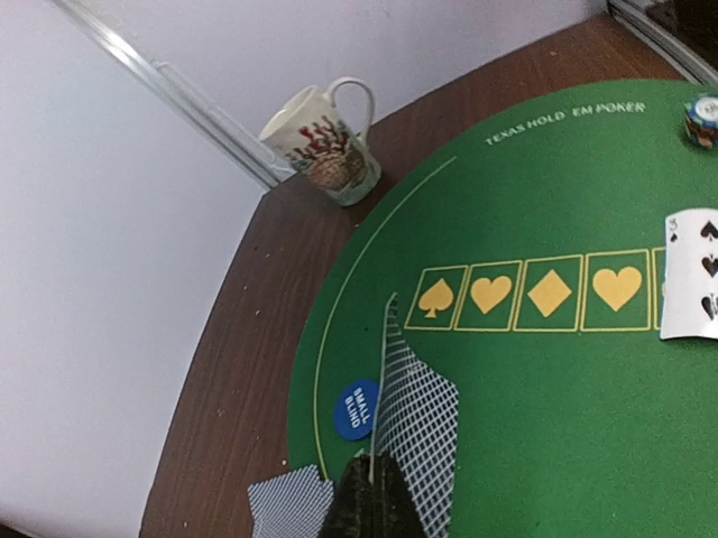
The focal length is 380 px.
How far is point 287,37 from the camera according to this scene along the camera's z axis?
0.532 m

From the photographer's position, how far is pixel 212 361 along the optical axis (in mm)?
485

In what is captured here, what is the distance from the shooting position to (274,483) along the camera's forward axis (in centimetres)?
27.3

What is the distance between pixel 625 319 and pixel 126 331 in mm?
588

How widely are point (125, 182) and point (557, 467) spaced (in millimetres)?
677

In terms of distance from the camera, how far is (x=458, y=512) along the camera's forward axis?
0.182 metres

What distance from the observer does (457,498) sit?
0.188 m

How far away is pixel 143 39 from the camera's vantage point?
540 mm

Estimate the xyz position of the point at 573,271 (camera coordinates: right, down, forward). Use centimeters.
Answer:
(13.2, -0.6, 22.1)

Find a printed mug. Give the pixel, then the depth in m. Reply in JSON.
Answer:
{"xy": [327, 140], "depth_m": 0.399}

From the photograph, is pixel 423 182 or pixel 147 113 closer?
pixel 423 182

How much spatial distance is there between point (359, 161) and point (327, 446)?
0.315 m

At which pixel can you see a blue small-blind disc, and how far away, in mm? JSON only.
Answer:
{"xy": [357, 409], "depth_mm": 270}

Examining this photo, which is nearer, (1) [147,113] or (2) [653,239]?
(2) [653,239]

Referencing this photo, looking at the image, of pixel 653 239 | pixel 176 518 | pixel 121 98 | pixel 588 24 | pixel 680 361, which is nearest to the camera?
pixel 680 361

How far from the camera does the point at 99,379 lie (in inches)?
16.63

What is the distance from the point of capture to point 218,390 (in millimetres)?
432

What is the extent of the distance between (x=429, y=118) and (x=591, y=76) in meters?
0.224

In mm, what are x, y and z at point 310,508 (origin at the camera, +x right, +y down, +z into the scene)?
(-44, 168, 242)
